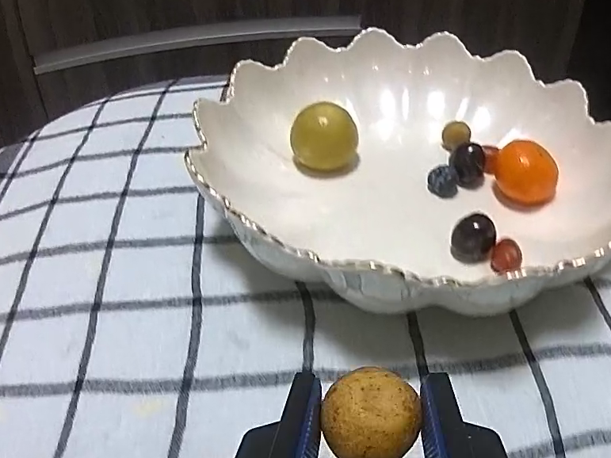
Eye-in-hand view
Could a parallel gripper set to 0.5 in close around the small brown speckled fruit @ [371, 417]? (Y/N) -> N
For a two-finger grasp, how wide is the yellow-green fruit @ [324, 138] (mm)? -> 47 mm
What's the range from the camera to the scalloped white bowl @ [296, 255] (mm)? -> 211 mm
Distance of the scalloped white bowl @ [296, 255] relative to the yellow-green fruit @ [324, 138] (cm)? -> 13.2 cm
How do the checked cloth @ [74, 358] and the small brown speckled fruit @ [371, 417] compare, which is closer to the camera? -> The small brown speckled fruit
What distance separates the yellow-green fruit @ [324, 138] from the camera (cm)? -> 31.6 cm
